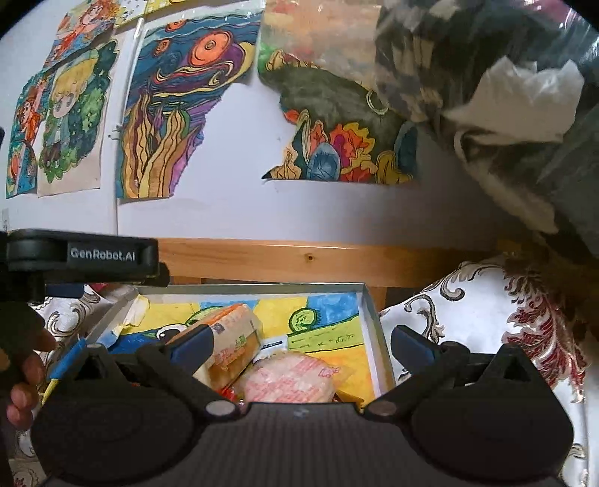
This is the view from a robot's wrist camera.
Q1. Is the tray near (374,318) or is the spot at pixel (64,259) the farther one from the camera?
(a) the spot at pixel (64,259) (b) the tray near (374,318)
A1. b

Q2. The spot at pixel (471,229) nearer to the lens than the spot at pixel (422,377)?
(a) No (b) Yes
A2. a

Q3. Can you tell if the spot at pixel (450,92) is closer to the camera than the spot at pixel (480,278)?
(a) No (b) Yes
A3. b

Q4. How far is the spot at pixel (420,57) from me, looking through this camera?
(a) 76 mm (b) 18 mm (c) 37 mm (d) 156 mm
A4. d

Q5. In this photo, does the spot at pixel (367,252) lie less than 200 mm from the point the shot was taken from?
(a) No (b) Yes
A5. a

